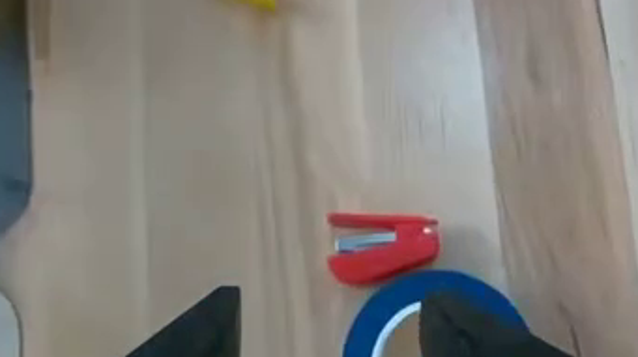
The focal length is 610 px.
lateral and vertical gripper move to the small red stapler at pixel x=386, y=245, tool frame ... 27 mm to the right, then 26 mm down
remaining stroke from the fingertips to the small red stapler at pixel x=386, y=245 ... 103 mm
